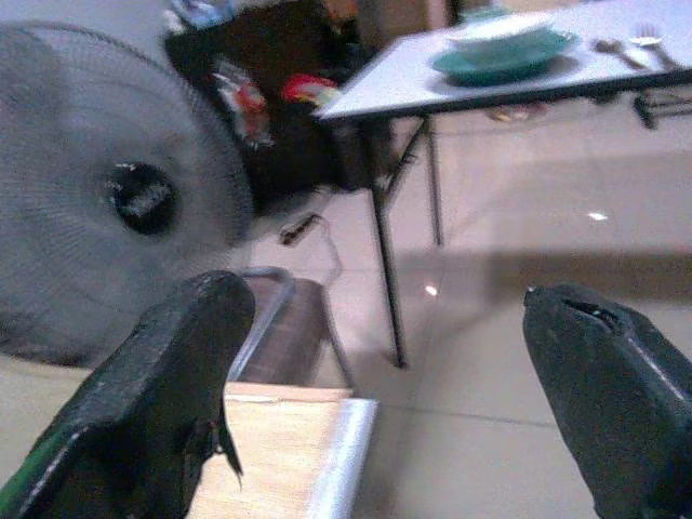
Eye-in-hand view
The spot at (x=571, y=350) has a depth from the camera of 3.2 inches.
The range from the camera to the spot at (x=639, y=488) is 2.5 inches.
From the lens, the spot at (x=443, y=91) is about 28.1 inches away.
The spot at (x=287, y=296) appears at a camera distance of 31.5 inches.
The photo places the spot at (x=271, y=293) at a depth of 32.1 inches.
